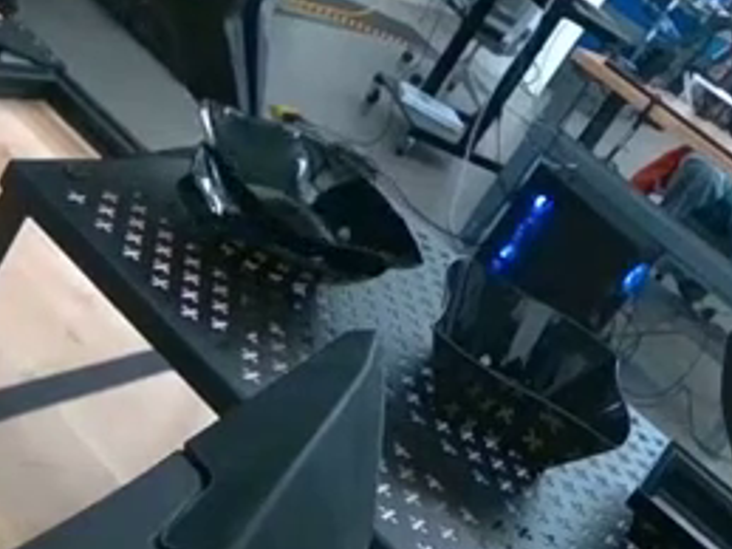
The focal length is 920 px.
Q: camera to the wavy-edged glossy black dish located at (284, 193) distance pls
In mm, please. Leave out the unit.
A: 376
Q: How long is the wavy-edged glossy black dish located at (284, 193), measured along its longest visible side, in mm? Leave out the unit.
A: 98
